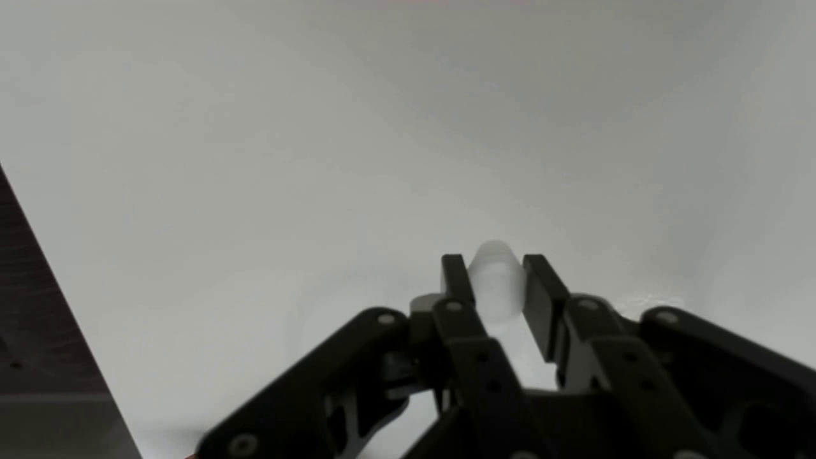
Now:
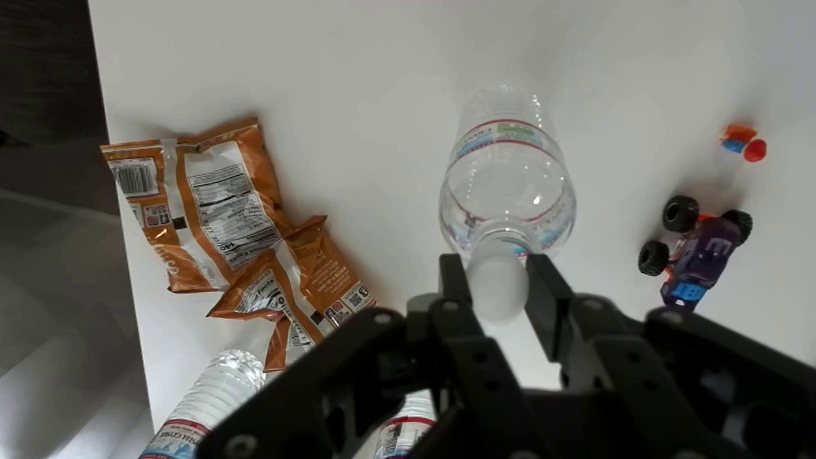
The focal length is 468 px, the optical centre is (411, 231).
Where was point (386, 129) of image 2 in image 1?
hidden
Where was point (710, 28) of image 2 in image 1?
out of view
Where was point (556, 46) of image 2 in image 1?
[702, 238]
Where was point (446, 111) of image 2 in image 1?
hidden
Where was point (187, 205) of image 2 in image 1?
out of view
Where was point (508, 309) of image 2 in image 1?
moved
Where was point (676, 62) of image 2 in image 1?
out of view
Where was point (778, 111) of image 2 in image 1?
out of view
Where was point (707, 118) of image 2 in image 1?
out of view
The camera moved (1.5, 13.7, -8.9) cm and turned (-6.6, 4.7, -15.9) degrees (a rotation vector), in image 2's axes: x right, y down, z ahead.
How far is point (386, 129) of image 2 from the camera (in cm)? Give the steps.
Same point in image 1: hidden, so can't triangulate
Depth ≈ 36.0 cm
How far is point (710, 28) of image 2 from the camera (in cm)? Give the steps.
Same point in image 1: out of view, so can't triangulate
Depth ≈ 29.4 cm
